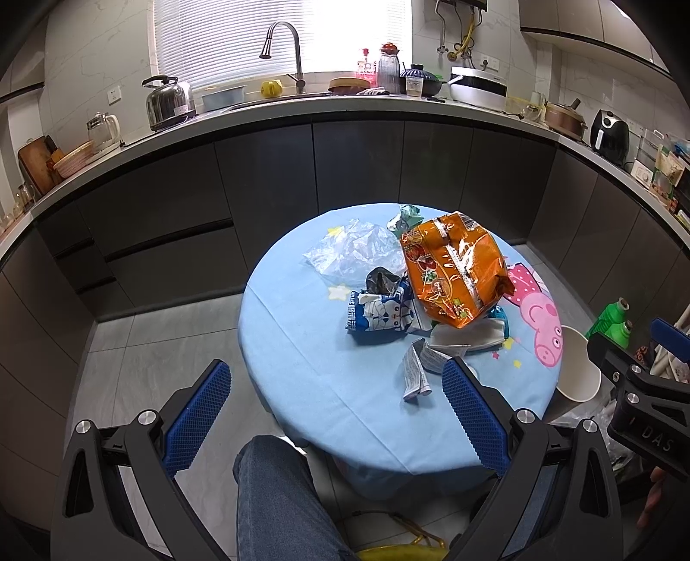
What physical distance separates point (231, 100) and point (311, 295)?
1174 millimetres

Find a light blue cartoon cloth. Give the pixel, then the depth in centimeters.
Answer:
(328, 401), 29.0 centimeters

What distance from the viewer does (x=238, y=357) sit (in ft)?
3.183

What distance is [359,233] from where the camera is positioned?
1.644 ft

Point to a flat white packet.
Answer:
(466, 339)

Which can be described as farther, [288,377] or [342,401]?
[288,377]

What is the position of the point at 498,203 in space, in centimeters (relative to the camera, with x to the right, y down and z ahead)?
(85.3, -45.9, 117.5)

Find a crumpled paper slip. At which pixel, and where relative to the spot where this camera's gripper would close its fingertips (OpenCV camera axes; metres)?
(416, 371), offset (0.087, 0.056, 0.145)

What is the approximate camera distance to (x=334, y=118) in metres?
0.765

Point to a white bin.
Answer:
(576, 367)

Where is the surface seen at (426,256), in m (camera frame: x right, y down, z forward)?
(0.122, -0.047, 0.353)

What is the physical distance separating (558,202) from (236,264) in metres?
1.770

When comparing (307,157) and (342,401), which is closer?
(342,401)

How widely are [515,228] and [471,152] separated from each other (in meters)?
0.684

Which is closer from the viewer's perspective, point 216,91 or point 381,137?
point 381,137

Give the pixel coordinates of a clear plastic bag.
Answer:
(354, 250)

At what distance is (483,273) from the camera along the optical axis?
1.000ft

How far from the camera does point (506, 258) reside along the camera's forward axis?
0.467 m

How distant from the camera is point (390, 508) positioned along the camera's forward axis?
1.901 feet

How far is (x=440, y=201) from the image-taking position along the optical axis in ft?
3.596

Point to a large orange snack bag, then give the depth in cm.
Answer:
[453,268], 33.6 cm

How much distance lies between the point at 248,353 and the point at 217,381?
259 millimetres

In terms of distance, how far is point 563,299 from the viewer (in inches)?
43.32
